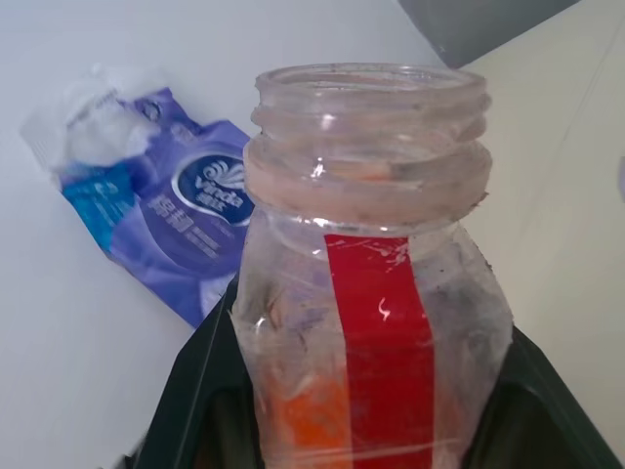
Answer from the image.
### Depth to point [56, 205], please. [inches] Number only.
16.1

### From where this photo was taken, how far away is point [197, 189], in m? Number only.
0.424

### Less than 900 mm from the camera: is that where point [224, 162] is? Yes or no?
Yes

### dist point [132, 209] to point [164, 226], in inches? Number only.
1.9

